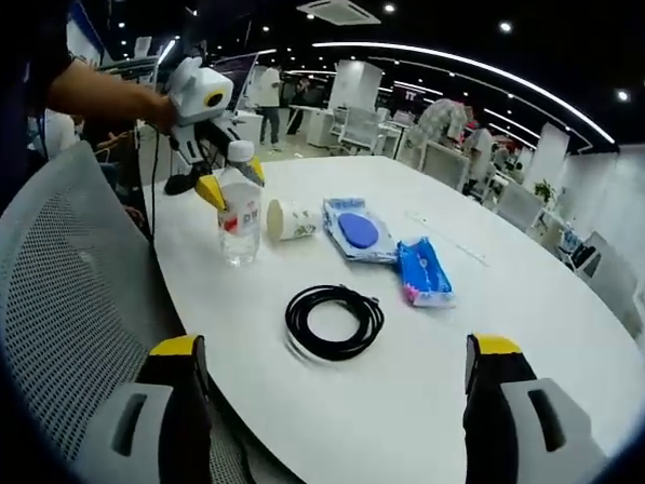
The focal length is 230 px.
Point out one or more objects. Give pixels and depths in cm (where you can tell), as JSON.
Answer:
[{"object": "blue pack", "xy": [422, 271], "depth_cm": 36.2}, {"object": "black cable coil", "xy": [333, 320]}, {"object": "grey mesh chair", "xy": [61, 277]}, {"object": "paper cup", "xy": [291, 219], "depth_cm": 36.0}, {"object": "white table", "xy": [525, 341]}]

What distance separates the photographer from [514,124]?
3.705 m

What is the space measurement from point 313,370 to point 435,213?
2.040 ft

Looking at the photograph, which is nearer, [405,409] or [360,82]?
[405,409]

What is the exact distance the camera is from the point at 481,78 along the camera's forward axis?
3.155m

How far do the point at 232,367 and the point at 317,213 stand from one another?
0.284m

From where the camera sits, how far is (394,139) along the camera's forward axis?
12.172 feet

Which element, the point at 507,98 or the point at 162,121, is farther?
the point at 507,98

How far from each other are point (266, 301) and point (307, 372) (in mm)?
108

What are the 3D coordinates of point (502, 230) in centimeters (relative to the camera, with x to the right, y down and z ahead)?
(72.8, -4.5, 71.4)

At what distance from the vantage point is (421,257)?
0.385 meters

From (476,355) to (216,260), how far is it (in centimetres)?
34.1

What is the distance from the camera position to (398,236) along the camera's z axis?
1.616ft

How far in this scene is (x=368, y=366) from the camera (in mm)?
230

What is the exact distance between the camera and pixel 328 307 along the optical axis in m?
0.296

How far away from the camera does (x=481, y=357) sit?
0.235 feet

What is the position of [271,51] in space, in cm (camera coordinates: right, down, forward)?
(-150.2, -526.8, 458.0)

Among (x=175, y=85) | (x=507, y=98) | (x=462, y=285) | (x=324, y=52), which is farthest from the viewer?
(x=324, y=52)
